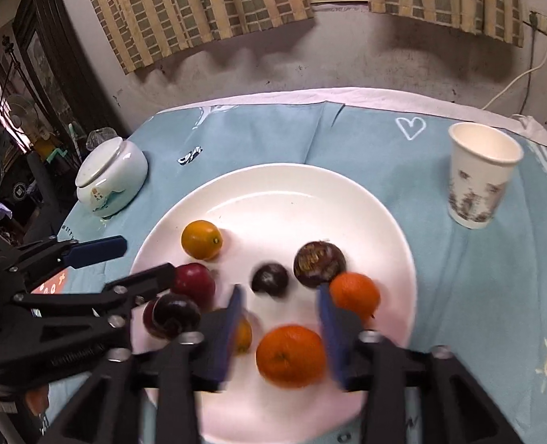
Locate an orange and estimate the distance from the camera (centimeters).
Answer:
(290, 356), 13.0 centimeters

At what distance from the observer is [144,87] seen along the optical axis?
1.005m

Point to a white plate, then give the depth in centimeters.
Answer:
(284, 192), 24.3 centimeters

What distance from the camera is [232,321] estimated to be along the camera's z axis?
0.307ft

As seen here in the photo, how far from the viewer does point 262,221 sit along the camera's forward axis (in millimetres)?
242

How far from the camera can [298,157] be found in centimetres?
28.7

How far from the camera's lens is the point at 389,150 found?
256 millimetres

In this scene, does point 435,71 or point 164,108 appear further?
point 164,108

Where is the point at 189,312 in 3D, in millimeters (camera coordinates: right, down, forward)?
(-59, 63, 157)

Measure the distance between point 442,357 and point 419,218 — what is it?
0.556 ft

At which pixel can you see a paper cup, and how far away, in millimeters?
(481, 176), 138 millimeters

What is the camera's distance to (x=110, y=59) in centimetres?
88.5

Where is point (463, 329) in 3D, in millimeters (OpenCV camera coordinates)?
(146, 82, 133)

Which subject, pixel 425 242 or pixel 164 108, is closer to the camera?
pixel 425 242

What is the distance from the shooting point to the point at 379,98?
0.317m

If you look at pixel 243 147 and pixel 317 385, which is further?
pixel 243 147

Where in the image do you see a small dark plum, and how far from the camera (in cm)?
(270,280), 18.0 cm

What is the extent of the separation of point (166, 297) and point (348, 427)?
0.533ft

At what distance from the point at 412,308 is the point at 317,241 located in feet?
0.297

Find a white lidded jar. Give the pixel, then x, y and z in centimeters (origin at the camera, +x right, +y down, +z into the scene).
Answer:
(110, 178), at (-23.7, -6.5, 29.8)

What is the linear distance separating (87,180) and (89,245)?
210 millimetres

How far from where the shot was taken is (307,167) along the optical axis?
0.235 metres
